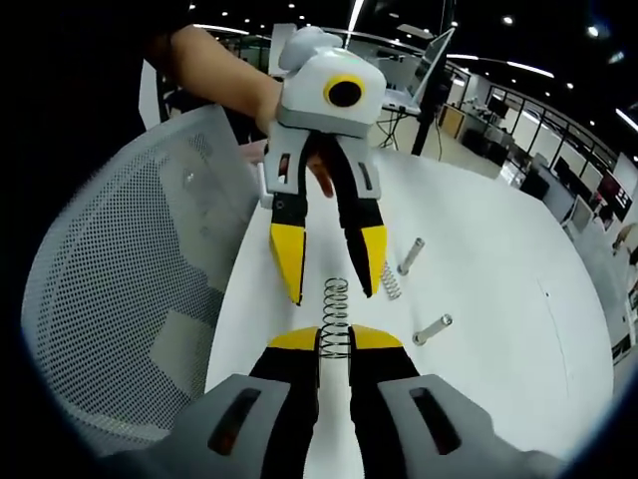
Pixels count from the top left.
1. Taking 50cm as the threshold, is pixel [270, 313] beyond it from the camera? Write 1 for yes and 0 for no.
0
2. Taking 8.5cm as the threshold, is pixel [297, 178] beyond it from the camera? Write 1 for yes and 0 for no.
1
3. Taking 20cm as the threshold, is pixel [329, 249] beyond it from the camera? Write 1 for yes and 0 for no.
1
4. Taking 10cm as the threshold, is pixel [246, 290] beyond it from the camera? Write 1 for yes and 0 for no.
1
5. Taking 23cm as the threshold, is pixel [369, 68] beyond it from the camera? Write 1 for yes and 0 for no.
0
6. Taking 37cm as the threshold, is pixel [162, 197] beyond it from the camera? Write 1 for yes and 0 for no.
0
